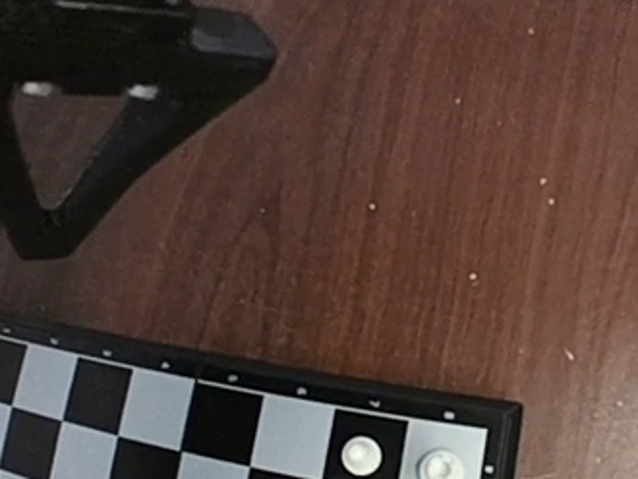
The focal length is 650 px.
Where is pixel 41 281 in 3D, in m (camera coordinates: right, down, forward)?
(-0.152, 0.020, 0.337)

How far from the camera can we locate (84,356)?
29.7 centimetres

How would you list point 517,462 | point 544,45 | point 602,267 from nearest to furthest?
point 517,462, point 602,267, point 544,45

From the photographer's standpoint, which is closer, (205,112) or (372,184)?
(205,112)

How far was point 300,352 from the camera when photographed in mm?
297

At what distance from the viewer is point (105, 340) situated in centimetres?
29.9

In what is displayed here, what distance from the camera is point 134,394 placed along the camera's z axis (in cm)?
28.6

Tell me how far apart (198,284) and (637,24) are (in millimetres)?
289

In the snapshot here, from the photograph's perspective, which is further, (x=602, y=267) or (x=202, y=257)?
(x=202, y=257)

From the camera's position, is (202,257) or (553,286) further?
(202,257)

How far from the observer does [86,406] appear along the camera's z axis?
0.29 m

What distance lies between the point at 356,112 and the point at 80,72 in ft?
0.80

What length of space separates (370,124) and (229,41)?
220 millimetres

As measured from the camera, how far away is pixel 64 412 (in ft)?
0.94

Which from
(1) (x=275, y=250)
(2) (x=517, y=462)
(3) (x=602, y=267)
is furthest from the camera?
(1) (x=275, y=250)

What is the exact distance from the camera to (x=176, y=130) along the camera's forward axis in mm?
137

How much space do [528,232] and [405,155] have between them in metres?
0.07

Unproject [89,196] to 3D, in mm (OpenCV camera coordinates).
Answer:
(-55, -11, 149)

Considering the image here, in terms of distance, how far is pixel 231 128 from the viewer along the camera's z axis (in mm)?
352

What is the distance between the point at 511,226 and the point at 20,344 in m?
0.25

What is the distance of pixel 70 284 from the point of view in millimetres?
332

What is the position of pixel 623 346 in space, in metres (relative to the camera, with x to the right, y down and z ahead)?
(0.139, 0.048, 0.272)

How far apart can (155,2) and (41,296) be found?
0.26 m
